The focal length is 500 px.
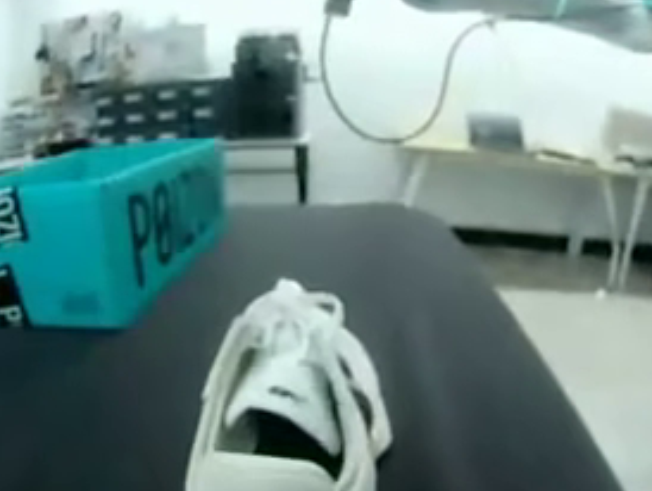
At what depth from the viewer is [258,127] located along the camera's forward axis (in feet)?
9.22

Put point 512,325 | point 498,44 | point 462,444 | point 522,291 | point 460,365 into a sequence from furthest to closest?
point 498,44 > point 522,291 > point 512,325 > point 460,365 > point 462,444

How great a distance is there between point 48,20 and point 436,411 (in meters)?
3.90

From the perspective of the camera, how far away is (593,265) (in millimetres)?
3126

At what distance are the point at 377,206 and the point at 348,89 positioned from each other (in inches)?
87.91

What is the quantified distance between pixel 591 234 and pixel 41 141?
12.879 ft

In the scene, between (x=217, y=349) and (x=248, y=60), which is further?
(x=248, y=60)

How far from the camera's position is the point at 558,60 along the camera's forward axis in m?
2.98

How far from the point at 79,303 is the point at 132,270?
67 millimetres

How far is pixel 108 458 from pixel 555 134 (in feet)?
11.18

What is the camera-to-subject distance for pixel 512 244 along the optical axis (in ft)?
11.04

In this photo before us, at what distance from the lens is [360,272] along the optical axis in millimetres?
656

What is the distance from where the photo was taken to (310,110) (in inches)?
123.11

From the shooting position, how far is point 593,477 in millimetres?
278

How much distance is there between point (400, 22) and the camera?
295.5 centimetres

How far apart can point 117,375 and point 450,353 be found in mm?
305

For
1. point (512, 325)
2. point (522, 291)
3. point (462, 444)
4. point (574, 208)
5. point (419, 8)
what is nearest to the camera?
point (462, 444)

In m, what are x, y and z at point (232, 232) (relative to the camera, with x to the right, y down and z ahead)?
(-0.159, -0.025, 0.845)

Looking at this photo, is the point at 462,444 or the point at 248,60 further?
the point at 248,60

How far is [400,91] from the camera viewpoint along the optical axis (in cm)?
307.6

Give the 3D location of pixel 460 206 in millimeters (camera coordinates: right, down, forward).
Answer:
(893, -281, 3300)

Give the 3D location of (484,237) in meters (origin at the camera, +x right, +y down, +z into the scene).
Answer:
(1.084, -0.079, 3.362)

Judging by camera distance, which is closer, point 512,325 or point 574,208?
point 512,325
